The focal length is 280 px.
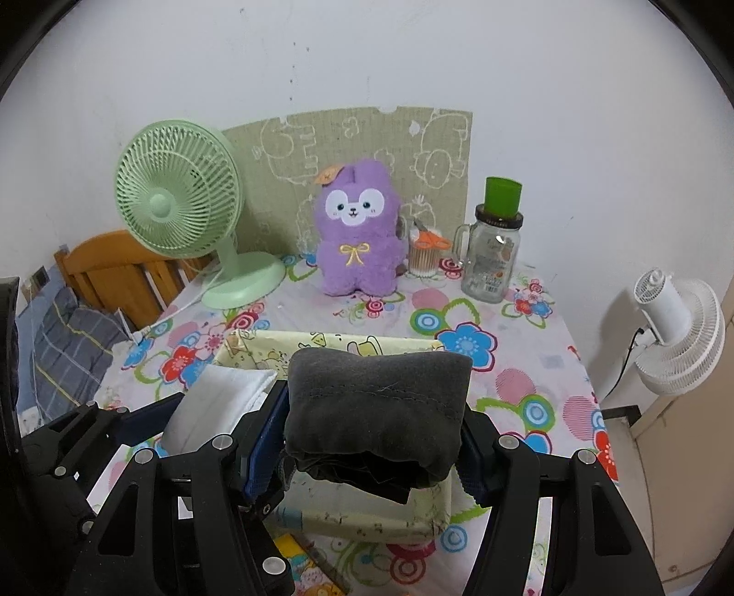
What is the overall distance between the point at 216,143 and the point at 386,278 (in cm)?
30.7

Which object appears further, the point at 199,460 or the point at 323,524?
the point at 323,524

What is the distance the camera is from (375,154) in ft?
1.391

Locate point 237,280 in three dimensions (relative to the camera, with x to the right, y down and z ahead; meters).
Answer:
(-0.227, -0.060, 0.468)

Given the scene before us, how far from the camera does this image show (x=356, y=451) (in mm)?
78

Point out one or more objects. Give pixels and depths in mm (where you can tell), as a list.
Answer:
- flowered tablecloth (528, 367): 311 mm
- folded dark grey cloth (376, 404): 85 mm
- purple plush toy (356, 229): 399 mm
- white fan (679, 330)
- green desk fan (184, 206): 287 mm
- cotton-swab holder (425, 257): 452 mm

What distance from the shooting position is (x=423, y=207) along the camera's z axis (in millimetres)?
474

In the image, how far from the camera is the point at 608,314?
0.533 m

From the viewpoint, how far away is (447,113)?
0.359m

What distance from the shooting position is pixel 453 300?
42.2cm

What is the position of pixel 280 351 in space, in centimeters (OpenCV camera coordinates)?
(-7.9, 3.5, 25.3)

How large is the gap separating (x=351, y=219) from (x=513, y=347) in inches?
11.49

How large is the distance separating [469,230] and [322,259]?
0.747 feet

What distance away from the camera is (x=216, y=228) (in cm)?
33.4

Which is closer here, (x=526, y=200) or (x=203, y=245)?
(x=203, y=245)

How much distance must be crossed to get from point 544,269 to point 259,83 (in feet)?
2.174

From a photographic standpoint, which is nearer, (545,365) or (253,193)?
(545,365)

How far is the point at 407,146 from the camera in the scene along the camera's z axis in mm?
408
